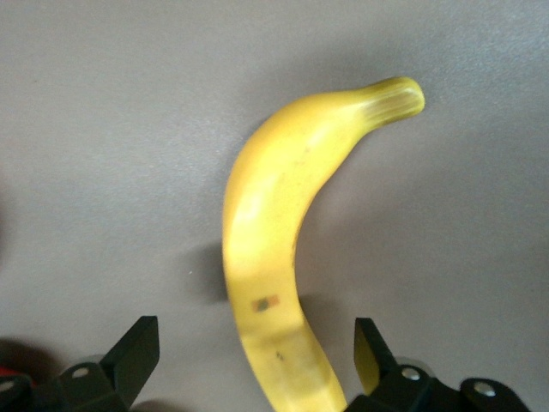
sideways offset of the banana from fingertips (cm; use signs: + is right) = 1.4
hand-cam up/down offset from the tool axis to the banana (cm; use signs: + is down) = -8.3
